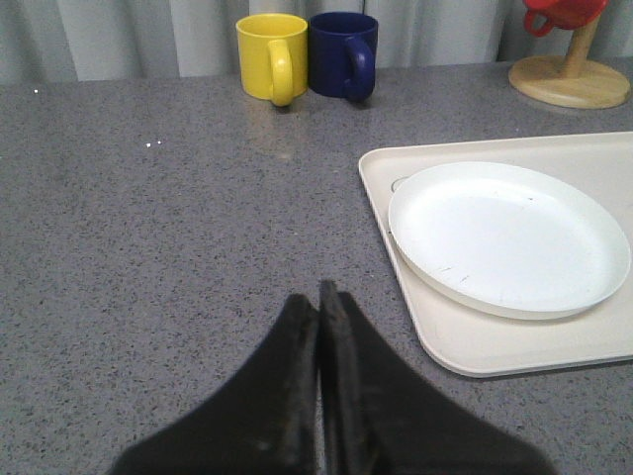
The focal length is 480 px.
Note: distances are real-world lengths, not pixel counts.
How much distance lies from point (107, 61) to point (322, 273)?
0.472 metres

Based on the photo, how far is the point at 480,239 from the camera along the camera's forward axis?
1.322ft

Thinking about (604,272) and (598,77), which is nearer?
(604,272)

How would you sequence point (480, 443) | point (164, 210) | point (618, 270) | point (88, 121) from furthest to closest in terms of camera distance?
1. point (88, 121)
2. point (164, 210)
3. point (618, 270)
4. point (480, 443)

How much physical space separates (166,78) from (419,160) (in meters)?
0.378

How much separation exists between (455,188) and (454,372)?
200 millimetres

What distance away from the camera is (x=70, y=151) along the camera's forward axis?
0.519 metres

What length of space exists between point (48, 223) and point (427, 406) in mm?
433

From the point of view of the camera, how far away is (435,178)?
0.457 metres

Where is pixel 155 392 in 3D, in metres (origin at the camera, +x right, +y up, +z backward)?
(-0.098, -0.108, -0.297)

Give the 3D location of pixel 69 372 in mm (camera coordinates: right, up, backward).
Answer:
(-156, -99, -309)

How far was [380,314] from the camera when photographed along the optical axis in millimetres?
346

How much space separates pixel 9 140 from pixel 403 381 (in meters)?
0.589

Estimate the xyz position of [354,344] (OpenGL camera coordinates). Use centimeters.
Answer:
(0.7, -2.4, -9.2)

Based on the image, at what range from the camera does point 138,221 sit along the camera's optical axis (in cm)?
42.5

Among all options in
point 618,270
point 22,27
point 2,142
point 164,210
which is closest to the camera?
point 618,270

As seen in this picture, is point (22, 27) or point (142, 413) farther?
point (22, 27)

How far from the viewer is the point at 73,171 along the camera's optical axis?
48.8 centimetres

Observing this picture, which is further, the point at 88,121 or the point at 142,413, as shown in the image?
the point at 88,121

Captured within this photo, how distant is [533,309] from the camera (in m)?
0.330

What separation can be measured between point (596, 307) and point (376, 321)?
15.8 centimetres

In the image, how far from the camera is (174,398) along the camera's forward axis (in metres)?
0.294

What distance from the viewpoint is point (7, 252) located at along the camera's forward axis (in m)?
0.395
